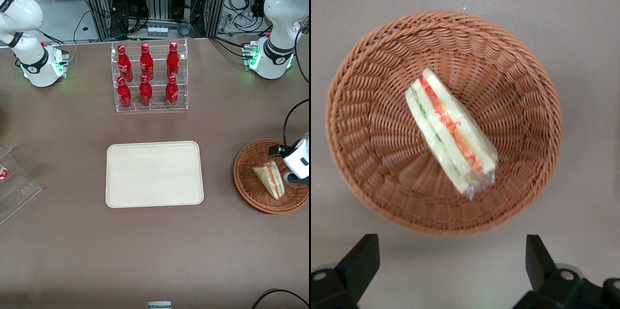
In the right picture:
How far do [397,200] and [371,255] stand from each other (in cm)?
24.6

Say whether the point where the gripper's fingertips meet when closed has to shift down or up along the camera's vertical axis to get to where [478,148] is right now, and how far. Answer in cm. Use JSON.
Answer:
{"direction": "up", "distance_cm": 6.1}

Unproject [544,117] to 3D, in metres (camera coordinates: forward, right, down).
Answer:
(0.306, 0.098, -0.046)

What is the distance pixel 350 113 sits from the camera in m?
0.322

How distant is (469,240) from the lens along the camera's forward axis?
444 mm

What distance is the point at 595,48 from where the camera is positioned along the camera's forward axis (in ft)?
1.045

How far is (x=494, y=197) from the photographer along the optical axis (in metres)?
0.382

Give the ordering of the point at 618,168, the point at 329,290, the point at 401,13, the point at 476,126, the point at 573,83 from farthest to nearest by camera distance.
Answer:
the point at 618,168, the point at 573,83, the point at 401,13, the point at 476,126, the point at 329,290

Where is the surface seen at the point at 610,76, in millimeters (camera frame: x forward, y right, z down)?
(331, 195, -106)

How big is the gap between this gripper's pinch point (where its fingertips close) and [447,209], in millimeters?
233

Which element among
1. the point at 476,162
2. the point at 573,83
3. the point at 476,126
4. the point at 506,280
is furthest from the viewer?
the point at 506,280

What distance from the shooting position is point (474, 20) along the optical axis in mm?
256

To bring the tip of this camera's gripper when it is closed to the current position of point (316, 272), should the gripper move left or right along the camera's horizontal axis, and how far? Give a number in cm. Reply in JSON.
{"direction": "left", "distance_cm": 5.6}

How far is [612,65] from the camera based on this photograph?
32.6 centimetres

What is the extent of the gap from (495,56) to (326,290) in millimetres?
274

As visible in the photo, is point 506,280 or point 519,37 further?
point 506,280

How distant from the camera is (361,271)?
12.5 cm

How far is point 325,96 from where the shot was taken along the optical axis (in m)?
0.351

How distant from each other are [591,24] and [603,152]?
179 mm

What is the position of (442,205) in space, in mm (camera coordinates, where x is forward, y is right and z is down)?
(396, -37, 80)

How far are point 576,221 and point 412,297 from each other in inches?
14.04

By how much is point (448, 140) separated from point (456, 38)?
0.379 ft

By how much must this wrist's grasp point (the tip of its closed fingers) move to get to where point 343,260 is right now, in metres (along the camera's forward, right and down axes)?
(-0.046, -0.050, -0.005)

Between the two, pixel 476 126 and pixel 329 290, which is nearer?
pixel 329 290

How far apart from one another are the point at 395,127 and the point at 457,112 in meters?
0.123

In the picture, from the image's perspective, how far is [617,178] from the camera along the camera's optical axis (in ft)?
1.279
